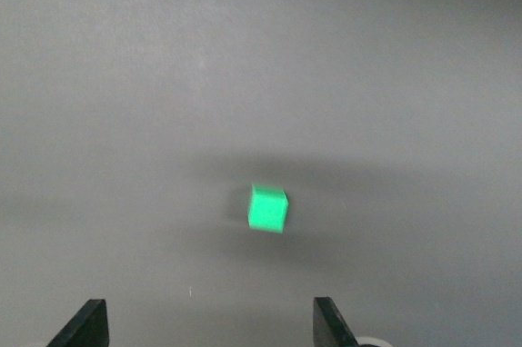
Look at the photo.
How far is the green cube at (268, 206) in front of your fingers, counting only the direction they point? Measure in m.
Around 0.209 m forward.

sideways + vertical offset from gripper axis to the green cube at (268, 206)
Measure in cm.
Move the gripper 4.6 cm right and 2.5 cm up.

